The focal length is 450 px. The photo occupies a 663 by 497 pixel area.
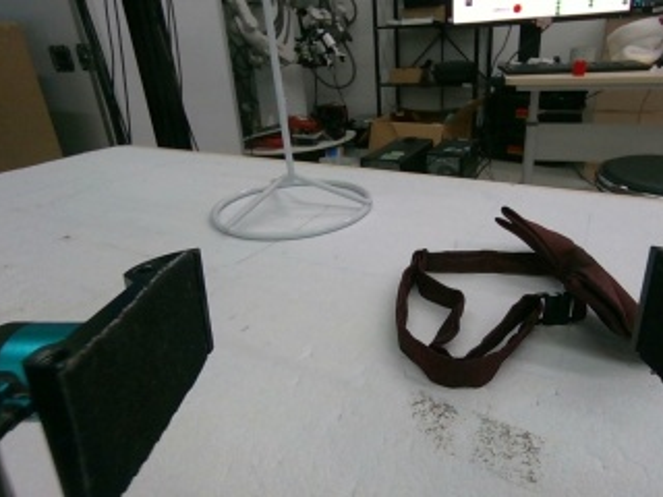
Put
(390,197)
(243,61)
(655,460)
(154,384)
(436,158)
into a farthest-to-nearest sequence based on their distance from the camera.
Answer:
(243,61) → (436,158) → (390,197) → (655,460) → (154,384)

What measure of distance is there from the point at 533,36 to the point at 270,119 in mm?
2074

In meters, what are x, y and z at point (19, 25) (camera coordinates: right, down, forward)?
(-1.188, -0.855, 1.832)

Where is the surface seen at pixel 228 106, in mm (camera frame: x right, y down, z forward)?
(-558, -783, 2537)

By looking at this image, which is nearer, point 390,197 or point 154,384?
point 154,384

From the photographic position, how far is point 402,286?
23.9 centimetres

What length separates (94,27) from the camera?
1718 mm

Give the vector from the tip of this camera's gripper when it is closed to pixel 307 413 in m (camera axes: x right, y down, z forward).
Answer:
(-0.028, 0.059, 0.069)

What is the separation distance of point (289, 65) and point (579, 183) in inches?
74.29

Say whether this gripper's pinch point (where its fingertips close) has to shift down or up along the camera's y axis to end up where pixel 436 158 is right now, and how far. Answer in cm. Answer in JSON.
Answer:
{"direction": "up", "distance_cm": 36.3}

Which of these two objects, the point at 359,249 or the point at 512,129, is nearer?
the point at 359,249

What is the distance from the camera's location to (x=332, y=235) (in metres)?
0.340

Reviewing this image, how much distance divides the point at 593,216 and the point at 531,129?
149.7 cm

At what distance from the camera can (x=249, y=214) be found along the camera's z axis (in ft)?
1.291

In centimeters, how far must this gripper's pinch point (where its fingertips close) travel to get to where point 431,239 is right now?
21.3

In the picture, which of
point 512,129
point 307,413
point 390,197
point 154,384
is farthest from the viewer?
point 512,129

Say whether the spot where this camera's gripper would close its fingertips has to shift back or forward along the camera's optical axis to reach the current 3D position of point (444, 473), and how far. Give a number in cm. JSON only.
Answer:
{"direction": "forward", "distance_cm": 3.7}

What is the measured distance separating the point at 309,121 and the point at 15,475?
300.5 centimetres

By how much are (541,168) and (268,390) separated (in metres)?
2.745

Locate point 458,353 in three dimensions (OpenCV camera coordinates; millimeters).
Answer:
(59, 48, 203)

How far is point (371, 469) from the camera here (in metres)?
0.153

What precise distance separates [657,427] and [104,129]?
2310 millimetres

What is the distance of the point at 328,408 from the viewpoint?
181 mm

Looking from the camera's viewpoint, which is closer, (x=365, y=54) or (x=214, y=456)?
(x=214, y=456)

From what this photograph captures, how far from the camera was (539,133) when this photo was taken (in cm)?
169.6

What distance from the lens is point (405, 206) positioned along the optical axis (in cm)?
38.0

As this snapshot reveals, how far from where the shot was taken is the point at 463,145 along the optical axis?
1821mm
